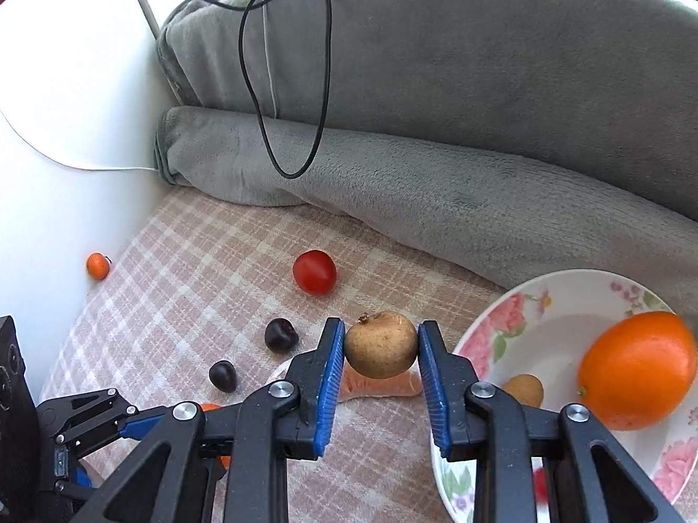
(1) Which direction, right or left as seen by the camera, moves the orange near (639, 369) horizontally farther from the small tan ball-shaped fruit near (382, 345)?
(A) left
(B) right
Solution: (B)
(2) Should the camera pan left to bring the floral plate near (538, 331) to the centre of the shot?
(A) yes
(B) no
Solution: (B)
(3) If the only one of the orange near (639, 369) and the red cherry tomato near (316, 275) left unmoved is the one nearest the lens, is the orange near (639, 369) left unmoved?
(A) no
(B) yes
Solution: (B)
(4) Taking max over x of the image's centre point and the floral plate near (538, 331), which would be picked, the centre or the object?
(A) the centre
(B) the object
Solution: (B)
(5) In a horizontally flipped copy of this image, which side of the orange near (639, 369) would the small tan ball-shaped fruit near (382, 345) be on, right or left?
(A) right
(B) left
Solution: (A)
